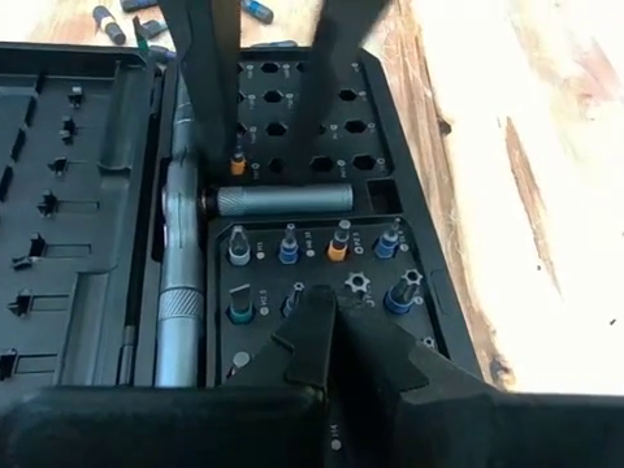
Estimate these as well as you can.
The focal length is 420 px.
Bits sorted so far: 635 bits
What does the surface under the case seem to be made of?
It seems to be made of wood.

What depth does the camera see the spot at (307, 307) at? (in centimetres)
approx. 9.0 centimeters

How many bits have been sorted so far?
So far, 635 bits have been sorted.

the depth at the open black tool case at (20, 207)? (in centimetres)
approx. 13.5 centimeters

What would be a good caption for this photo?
A black gripper reaches over an open case of screwdriver bits on a wooden surface.

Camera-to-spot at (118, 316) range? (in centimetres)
approx. 11.3 centimeters

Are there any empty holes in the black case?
Yes, several.

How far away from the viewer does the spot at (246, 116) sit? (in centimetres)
approx. 15.9 centimeters

